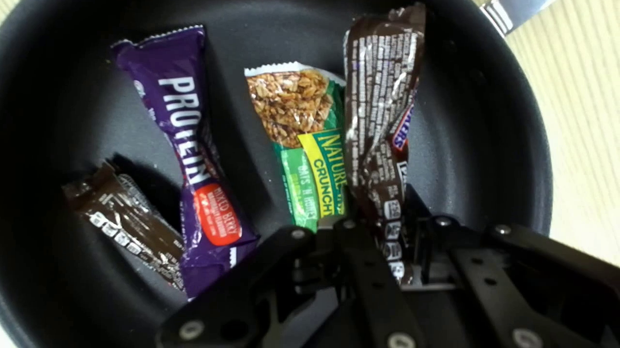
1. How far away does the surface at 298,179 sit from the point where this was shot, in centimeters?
19.8 cm or so.
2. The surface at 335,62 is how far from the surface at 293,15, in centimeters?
3.4 cm
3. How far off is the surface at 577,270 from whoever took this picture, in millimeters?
About 99 mm.
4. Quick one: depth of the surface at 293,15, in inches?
The surface at 293,15 sits about 7.7 in away.
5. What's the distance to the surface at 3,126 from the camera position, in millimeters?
Estimated at 165 mm.
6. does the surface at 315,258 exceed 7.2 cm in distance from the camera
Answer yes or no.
Yes
